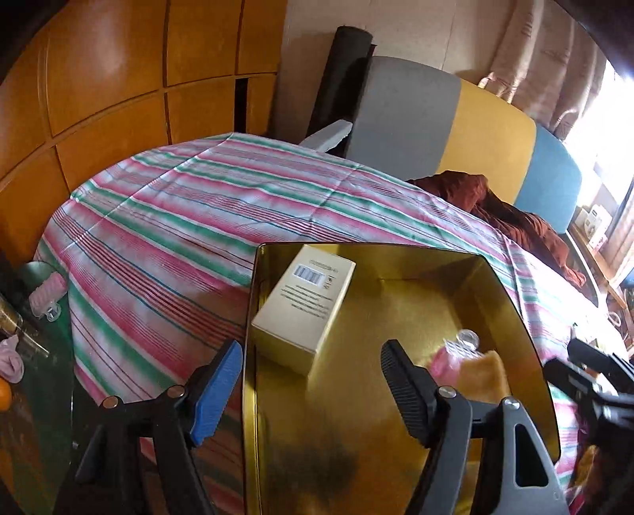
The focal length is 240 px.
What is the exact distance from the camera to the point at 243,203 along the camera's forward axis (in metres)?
0.350

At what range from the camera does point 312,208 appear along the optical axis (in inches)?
14.06

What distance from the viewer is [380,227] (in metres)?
0.346

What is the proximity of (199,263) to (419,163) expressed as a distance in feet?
2.993

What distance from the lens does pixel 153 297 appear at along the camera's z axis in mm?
224

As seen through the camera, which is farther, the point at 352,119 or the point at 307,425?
the point at 352,119

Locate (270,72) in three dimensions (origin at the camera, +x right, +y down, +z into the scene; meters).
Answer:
(-0.206, -1.029, 0.896)

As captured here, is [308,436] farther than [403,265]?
No

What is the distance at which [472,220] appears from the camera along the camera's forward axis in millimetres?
418

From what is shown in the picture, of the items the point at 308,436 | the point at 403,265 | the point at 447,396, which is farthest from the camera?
the point at 403,265

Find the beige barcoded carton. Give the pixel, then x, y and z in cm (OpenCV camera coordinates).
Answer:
(305,309), at (-0.5, 2.4, 18.0)

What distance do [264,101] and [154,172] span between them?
883 millimetres

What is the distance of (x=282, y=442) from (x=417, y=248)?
9.01 inches

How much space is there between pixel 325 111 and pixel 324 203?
80.6 centimetres

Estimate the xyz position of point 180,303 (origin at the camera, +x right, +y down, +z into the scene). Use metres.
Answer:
(-0.136, 0.028, 0.226)

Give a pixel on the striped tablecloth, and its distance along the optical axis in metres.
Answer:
[178,222], 0.307 metres

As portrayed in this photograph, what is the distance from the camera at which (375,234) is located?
33.4cm

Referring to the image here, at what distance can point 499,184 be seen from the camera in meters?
0.728

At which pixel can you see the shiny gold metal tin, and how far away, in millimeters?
(350, 409), 179 millimeters

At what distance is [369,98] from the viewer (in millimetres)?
763
